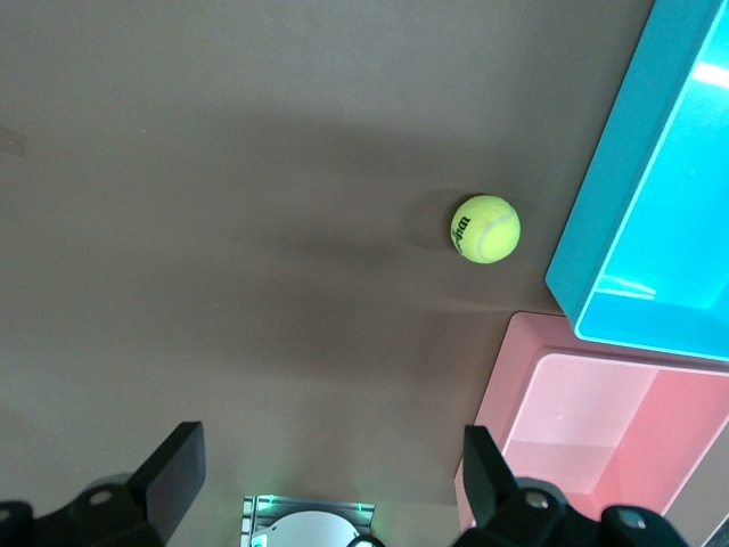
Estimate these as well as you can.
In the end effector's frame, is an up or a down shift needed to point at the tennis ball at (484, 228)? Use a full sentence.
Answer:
In the tool frame, pointing straight at the tennis ball at (484, 228) requires the gripper to move up.
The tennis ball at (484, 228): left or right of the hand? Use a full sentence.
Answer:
The lateral correction needed for the tennis ball at (484, 228) is to the right.
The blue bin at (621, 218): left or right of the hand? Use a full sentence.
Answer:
The lateral correction needed for the blue bin at (621, 218) is to the right.
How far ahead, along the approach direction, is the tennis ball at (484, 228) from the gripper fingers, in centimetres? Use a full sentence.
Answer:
The fingertips would come level with the tennis ball at (484, 228) after a forward move of 25.9 cm.
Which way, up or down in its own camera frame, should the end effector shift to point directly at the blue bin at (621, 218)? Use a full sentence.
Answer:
The gripper, to aim squarely at the blue bin at (621, 218), must move in the image up.
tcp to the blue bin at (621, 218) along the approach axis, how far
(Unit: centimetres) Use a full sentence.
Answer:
The axial distance from the jaws to the blue bin at (621, 218) is 22.4 cm.
